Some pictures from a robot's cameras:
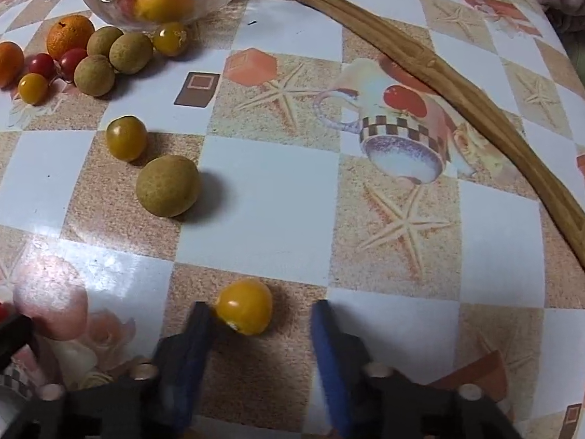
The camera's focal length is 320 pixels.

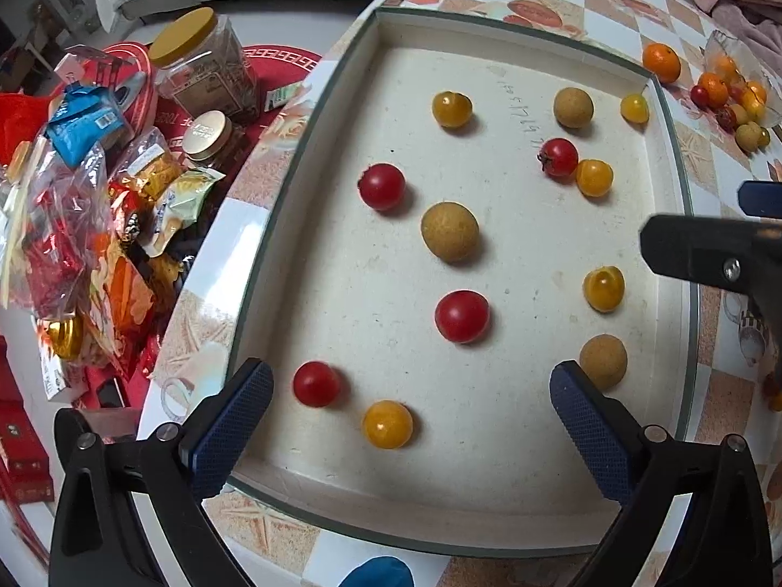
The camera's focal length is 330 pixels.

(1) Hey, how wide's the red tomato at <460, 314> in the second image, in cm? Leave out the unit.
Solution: 2.4
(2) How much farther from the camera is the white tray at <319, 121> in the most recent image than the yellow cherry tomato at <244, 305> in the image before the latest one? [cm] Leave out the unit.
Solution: 4.8
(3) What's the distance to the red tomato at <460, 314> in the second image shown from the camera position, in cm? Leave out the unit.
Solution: 13.4
